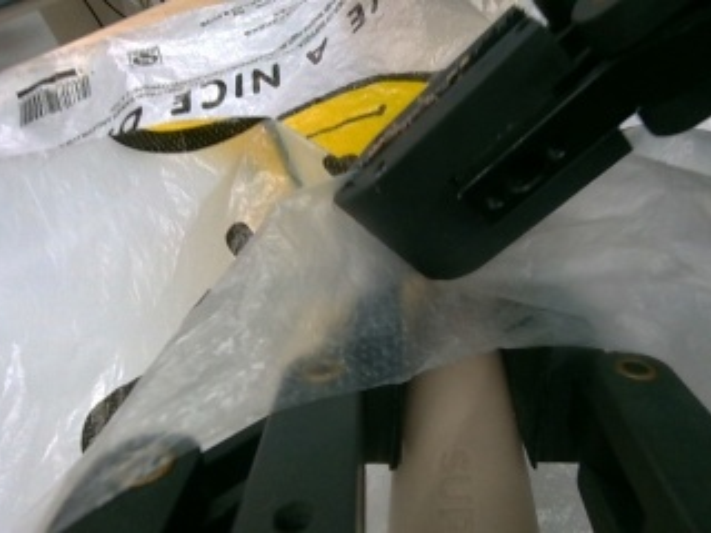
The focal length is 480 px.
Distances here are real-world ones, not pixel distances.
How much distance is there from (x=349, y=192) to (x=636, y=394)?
0.046 meters

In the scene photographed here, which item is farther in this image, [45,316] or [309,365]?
[45,316]

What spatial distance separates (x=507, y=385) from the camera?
0.244 feet

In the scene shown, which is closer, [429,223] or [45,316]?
[429,223]

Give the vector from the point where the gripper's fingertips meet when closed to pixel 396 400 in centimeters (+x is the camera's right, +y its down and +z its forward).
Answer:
(-1.4, 1.2, -4.2)

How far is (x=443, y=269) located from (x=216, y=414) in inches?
1.43

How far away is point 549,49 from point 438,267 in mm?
31

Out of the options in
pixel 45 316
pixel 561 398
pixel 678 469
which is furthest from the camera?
pixel 45 316

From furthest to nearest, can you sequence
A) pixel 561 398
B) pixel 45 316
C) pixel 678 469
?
pixel 45 316 → pixel 561 398 → pixel 678 469

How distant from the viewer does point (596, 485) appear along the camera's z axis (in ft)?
0.205

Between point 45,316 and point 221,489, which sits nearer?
point 221,489

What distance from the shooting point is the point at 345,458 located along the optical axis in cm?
5.3

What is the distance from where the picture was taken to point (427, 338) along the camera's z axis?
0.251ft

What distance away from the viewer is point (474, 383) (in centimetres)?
7.1

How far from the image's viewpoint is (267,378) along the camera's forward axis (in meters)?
0.069

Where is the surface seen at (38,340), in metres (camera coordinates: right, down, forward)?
(-0.101, 0.024, 0.164)

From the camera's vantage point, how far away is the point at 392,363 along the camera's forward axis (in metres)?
0.072

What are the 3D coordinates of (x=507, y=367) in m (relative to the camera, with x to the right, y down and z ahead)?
(0.025, 0.017, 0.077)

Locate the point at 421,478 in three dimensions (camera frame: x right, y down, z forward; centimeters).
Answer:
(0.9, 2.7, 6.2)

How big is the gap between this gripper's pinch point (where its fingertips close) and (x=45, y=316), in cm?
13.4

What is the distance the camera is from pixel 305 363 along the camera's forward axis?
2.77 inches

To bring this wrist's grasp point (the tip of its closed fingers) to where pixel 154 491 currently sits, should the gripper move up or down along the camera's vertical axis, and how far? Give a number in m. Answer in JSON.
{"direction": "down", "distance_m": 0.017}

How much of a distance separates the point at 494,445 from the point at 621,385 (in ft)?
0.061

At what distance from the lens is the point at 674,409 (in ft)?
0.183

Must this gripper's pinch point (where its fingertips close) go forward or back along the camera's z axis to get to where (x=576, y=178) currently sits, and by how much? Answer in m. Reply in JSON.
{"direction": "back", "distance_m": 0.056}
